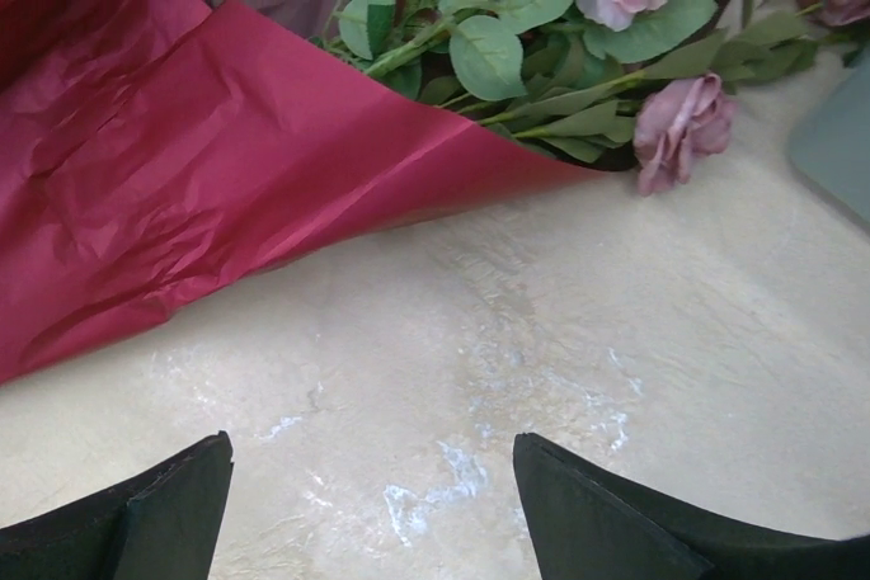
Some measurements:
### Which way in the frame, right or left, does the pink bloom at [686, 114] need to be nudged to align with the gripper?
Left

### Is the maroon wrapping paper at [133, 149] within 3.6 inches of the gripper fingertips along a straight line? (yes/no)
No

